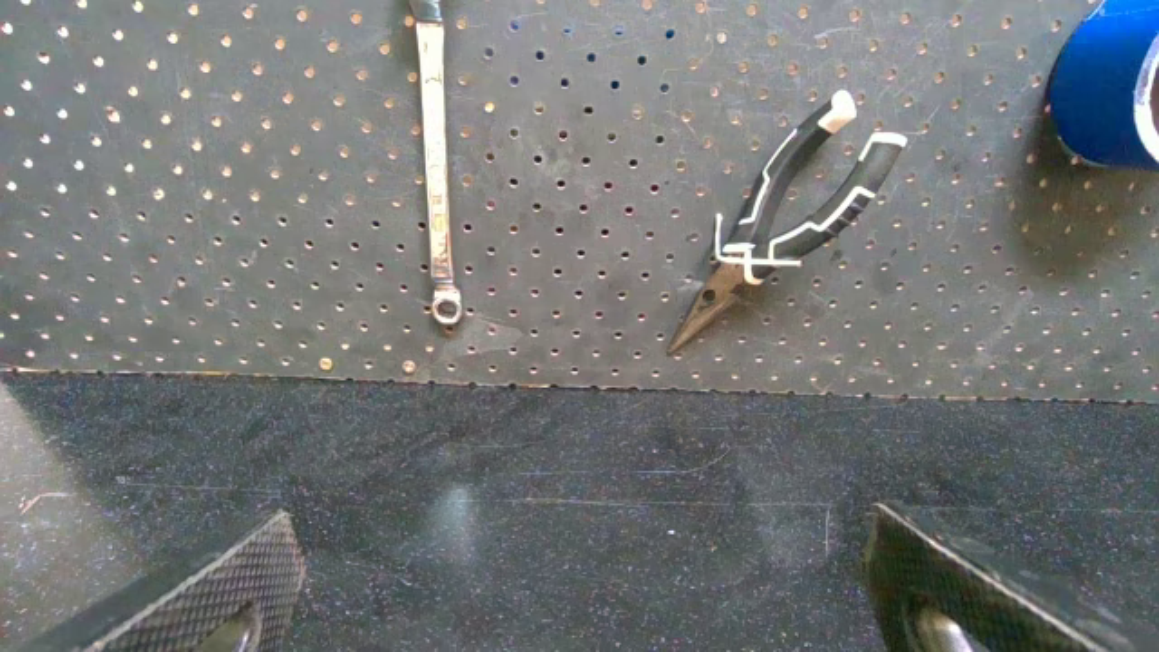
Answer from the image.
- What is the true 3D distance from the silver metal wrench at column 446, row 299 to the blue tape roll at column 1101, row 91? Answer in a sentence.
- The distance of the silver metal wrench at column 446, row 299 from the blue tape roll at column 1101, row 91 is about 13.8 inches.
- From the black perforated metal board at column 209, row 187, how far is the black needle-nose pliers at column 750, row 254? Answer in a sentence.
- As the crow flies, the black perforated metal board at column 209, row 187 to the black needle-nose pliers at column 750, row 254 is 11.7 inches.
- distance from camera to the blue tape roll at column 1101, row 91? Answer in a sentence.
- Judging by eye, the blue tape roll at column 1101, row 91 is 11.0 inches from the camera.
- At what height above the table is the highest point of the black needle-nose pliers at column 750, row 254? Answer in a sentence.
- The top of the black needle-nose pliers at column 750, row 254 is 6.8 inches above the table.
